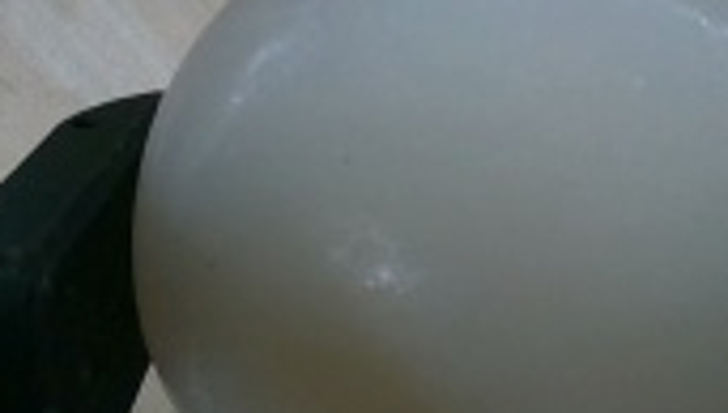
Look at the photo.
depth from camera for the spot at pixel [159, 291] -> Depth: 8.2 centimeters.
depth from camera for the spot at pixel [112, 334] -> Depth: 8.2 centimeters.
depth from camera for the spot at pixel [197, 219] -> Depth: 7.8 centimeters.
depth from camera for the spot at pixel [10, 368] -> Depth: 7.0 centimeters.
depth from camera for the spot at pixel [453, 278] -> Depth: 7.6 centimeters.
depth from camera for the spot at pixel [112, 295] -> Depth: 8.2 centimeters.
